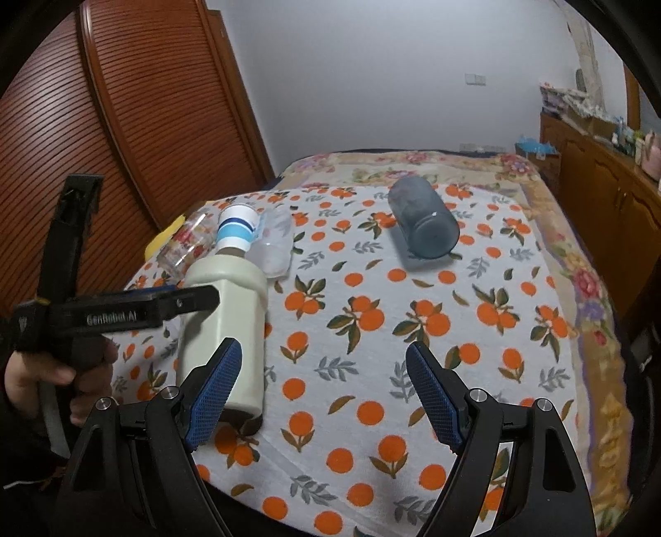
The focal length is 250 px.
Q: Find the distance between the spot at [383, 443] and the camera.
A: About 15.4 centimetres.
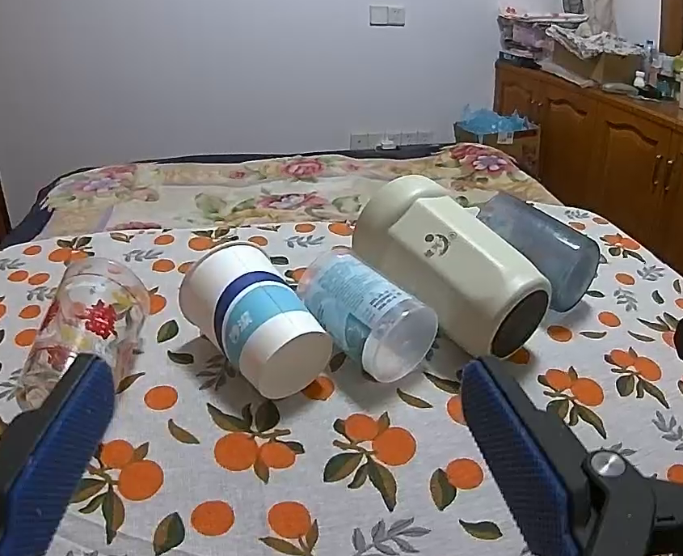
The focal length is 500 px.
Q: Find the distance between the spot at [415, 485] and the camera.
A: About 23.9 centimetres.
